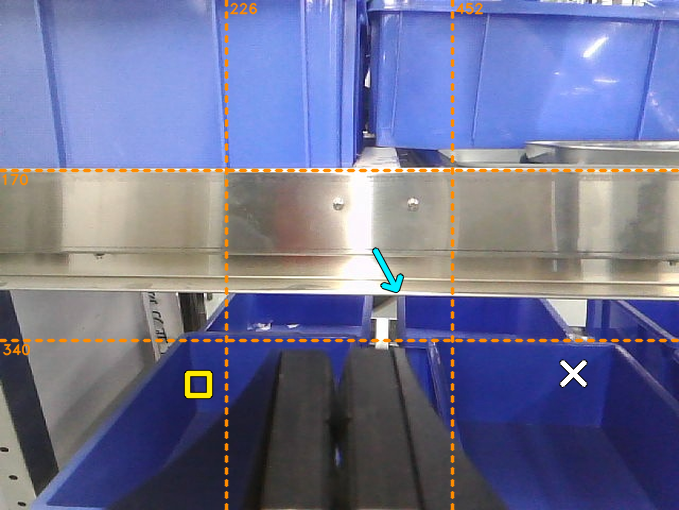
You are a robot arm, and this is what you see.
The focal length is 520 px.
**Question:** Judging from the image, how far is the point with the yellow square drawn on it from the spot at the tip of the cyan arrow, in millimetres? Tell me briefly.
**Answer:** About 658 mm, straight-line.

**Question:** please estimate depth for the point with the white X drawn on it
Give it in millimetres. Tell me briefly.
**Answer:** Roughly 901 mm.

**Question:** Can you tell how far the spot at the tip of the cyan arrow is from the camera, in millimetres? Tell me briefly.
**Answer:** The spot at the tip of the cyan arrow sits about 411 mm away.

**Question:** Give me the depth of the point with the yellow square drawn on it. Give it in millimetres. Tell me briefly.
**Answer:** It's 956 mm away.

